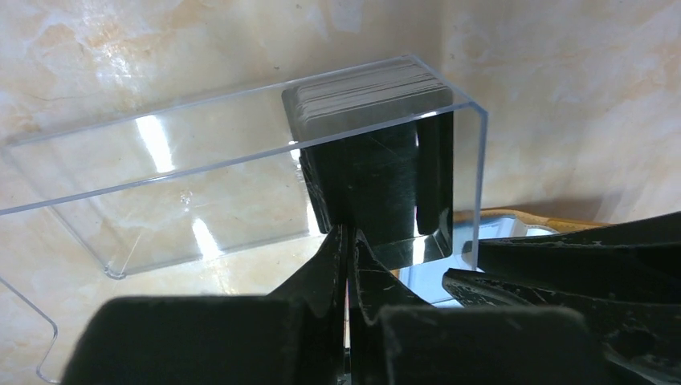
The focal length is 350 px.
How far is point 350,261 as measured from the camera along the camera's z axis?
0.105 meters

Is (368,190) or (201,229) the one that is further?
(201,229)

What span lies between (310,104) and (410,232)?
0.228 feet

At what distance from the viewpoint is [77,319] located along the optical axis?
0.736 feet

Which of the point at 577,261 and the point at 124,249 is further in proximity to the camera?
the point at 124,249

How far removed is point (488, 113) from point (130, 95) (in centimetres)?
16.5

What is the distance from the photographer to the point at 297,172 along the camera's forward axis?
18.0 cm

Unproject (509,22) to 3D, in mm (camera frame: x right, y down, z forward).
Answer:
(71, -75, 150)

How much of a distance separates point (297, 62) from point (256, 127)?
3.6 centimetres

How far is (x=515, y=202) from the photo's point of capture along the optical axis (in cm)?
21.3

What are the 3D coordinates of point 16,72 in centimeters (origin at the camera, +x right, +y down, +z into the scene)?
(-13.1, -4.8, 13.7)

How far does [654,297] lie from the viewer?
97 mm

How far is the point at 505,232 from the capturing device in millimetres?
218

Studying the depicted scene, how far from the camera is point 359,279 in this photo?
0.295 ft

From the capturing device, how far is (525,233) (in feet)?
0.702

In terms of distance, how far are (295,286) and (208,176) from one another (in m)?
0.112

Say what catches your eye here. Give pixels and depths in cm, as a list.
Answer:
- dark credit cards (369, 88): 13.5 cm

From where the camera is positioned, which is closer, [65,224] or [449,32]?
[449,32]
